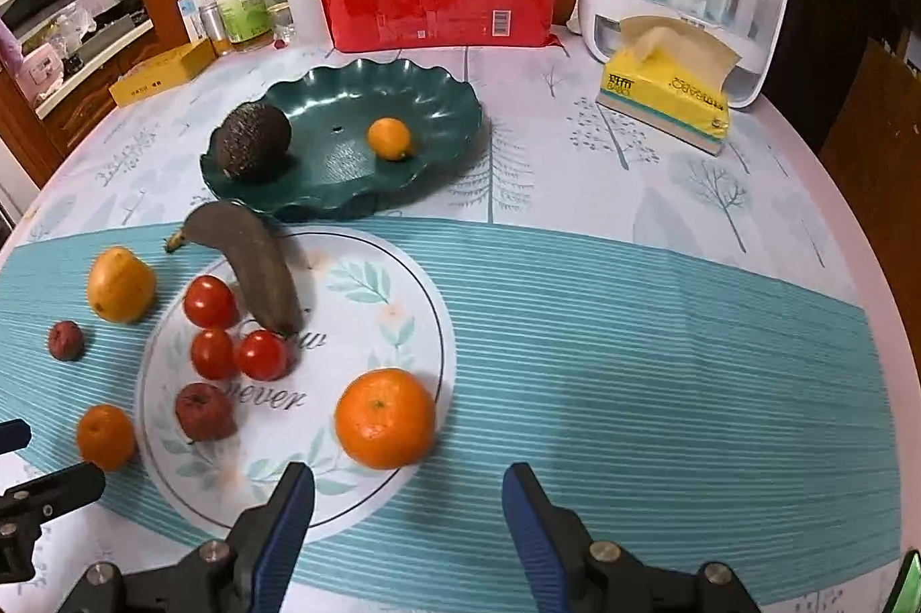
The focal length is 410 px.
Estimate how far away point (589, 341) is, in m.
0.21
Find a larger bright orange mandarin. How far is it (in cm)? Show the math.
Position in the image: (385, 415)
Opposite edges: (335, 423), (435, 414)
Apparent span = √((435 - 335)² + (423 - 414)²) = 100 px
Actual span ≈ 4.4 cm
Distance = focal length · actual span / apparent span = 410 · 4.4 / 100 = 18.0 cm
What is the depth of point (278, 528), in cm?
8.6
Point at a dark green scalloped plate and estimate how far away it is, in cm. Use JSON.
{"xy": [329, 166], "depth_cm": 29.3}
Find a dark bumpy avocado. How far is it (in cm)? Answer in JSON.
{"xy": [255, 133], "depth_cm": 25.8}
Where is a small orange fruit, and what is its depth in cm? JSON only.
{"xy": [105, 433], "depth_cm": 18.2}
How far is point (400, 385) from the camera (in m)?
0.18
